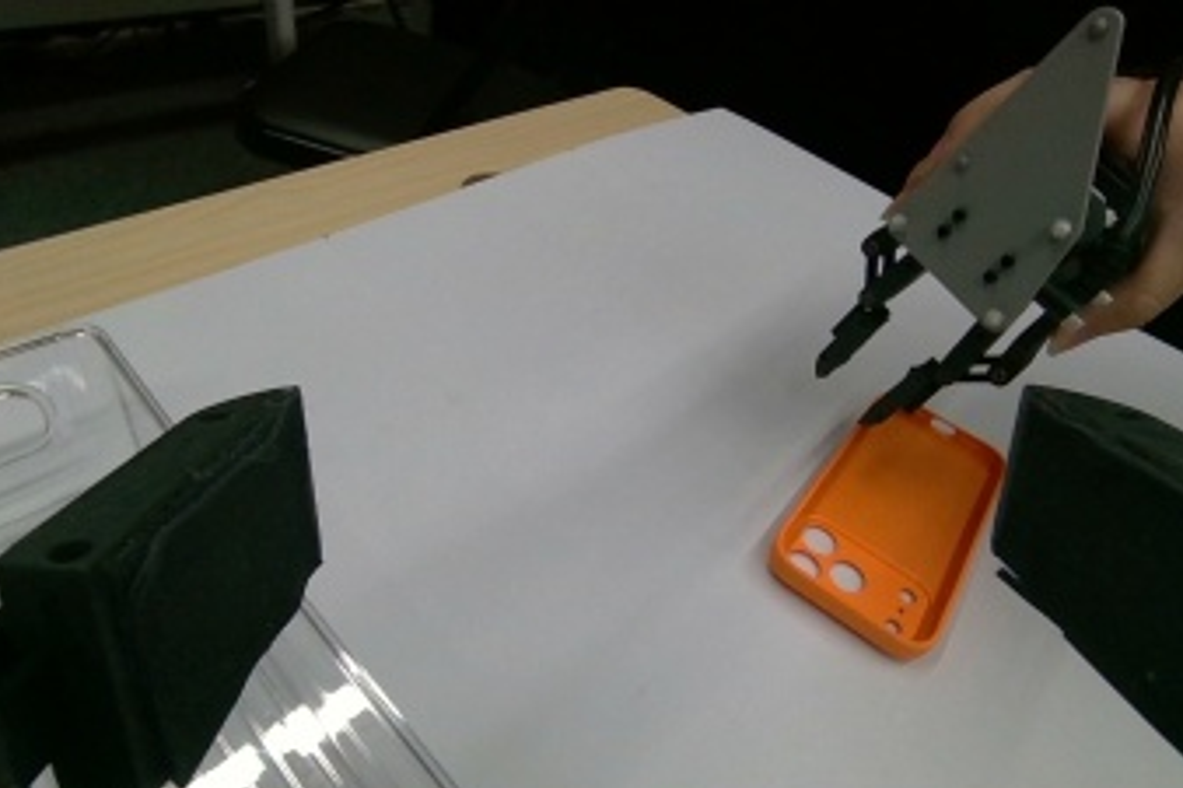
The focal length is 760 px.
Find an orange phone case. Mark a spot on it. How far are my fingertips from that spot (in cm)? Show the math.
Where the fingertips would meet: pixel (677, 464), depth ≈ 11.2 cm
Orange phone case: pixel (873, 548), depth ≈ 34.4 cm
Forward = object depth − fingertip depth = 34.4 − 11.2 = 23.2 cm
Right of the fingertips ≈ 11.1 cm
Down from the fingertips ≈ 5.2 cm
Total distance = √(forward² + right² + down²) = √(23.2² + 11.1² + 5.2²) = 26.2 cm
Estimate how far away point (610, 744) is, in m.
0.261
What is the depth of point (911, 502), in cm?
37.0
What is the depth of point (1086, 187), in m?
0.219
